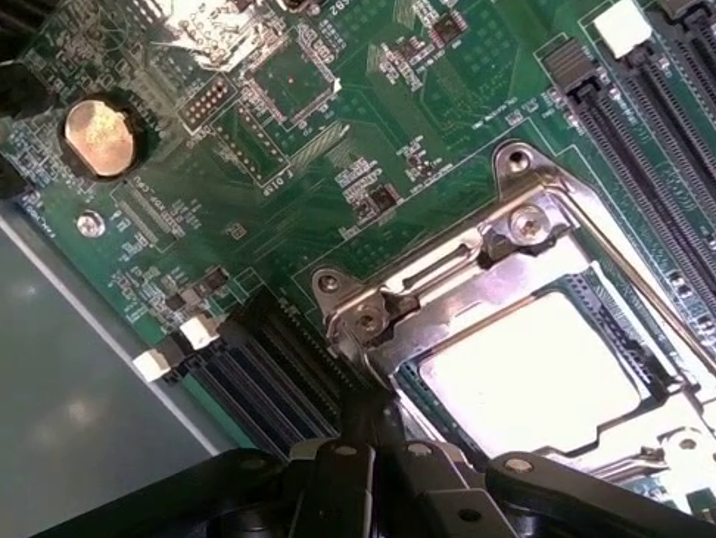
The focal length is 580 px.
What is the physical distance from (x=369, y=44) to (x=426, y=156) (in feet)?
0.09

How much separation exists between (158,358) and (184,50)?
7.9cm

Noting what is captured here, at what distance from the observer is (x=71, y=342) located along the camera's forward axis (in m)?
0.16

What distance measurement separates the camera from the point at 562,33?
11.8cm

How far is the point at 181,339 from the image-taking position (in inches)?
5.89

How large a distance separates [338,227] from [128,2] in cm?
7.3

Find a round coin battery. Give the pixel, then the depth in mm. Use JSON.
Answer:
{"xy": [97, 134], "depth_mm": 141}

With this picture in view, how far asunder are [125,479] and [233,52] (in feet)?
0.37

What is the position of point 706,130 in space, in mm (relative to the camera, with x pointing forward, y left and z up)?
(118, -69, 28)

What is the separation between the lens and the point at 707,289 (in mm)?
133

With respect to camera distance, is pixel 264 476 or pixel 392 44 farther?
pixel 392 44

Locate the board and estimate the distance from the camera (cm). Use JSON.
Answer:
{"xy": [292, 90], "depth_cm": 13.3}

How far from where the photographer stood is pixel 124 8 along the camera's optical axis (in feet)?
0.43

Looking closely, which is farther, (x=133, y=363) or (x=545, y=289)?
(x=133, y=363)

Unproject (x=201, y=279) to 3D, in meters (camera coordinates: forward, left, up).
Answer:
(0.160, 0.044, -0.003)

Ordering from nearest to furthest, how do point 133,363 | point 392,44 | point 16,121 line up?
point 392,44, point 16,121, point 133,363

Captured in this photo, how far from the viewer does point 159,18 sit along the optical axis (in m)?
0.13

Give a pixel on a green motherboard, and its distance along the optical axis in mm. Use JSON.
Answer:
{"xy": [439, 106], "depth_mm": 129}

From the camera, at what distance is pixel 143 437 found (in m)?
0.16

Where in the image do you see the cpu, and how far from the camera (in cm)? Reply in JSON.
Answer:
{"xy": [534, 370], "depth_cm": 14.5}

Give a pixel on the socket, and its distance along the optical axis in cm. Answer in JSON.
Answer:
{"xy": [570, 325], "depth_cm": 13.8}

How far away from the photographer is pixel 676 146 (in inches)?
4.60
